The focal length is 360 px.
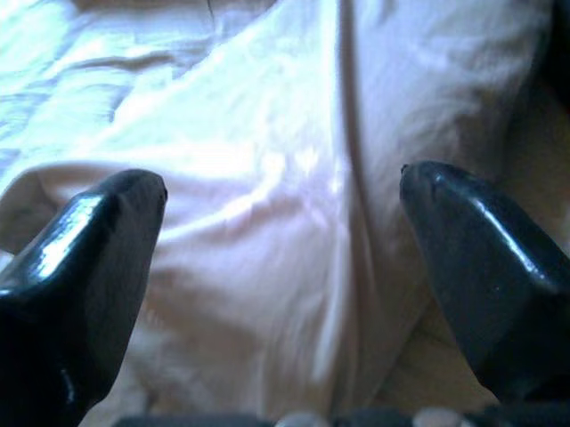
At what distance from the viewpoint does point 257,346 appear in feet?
0.750

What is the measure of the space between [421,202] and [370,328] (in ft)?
0.559

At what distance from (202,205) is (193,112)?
14.2 cm

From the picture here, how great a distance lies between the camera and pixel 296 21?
46.9 cm

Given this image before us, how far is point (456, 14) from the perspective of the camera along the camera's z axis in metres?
0.406

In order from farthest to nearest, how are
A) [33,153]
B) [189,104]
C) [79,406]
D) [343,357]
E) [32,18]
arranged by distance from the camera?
[32,18] → [33,153] → [189,104] → [343,357] → [79,406]

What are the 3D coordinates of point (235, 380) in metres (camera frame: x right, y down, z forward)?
(-0.033, 0.116, 0.245)

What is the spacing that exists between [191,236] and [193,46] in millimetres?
498

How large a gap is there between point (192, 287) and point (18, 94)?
59.9 centimetres

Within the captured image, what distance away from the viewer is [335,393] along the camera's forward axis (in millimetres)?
217

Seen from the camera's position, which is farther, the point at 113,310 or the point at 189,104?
the point at 189,104

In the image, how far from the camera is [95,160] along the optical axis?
13.23 inches

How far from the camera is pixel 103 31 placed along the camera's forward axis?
706 mm

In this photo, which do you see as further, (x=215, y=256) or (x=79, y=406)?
(x=215, y=256)

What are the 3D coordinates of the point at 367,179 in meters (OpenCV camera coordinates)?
(0.066, -0.025, 0.281)

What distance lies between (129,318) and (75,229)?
0.026 meters

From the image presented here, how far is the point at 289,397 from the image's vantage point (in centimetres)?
21.9

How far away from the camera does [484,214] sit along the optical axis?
6.7 cm

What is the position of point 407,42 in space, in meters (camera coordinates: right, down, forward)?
(0.137, -0.187, 0.392)

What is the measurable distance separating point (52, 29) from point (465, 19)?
0.767m

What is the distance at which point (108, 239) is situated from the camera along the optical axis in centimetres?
6.6

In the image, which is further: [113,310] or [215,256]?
[215,256]

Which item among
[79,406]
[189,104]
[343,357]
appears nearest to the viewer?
[79,406]
